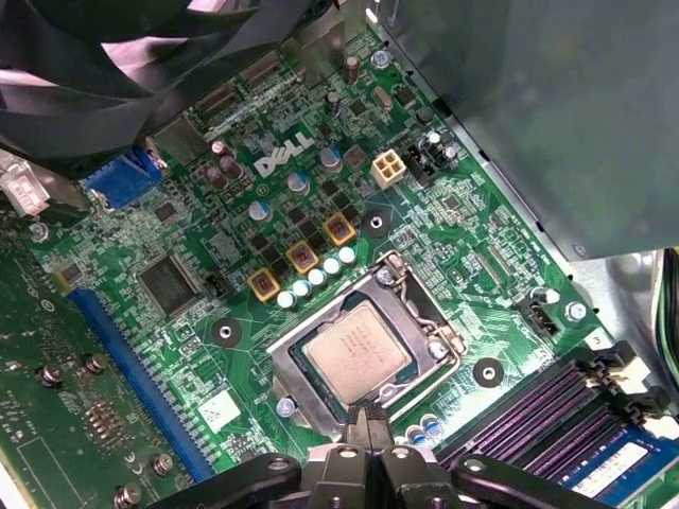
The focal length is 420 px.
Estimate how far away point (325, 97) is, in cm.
16.9
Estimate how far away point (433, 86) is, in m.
0.19
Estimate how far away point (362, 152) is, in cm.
17.3
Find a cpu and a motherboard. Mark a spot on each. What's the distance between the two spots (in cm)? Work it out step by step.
Cpu: at (358, 355), depth ≈ 16.4 cm
Motherboard: at (213, 319), depth ≈ 17.0 cm
Offset in the image plane ≈ 6.0 cm
Depth offset = 17.0 − 16.4 = 0.6 cm
Straight-line distance = √(offset in the image plane² + depth offset²) = √(6.0² + 0.6²) = 6.0 cm
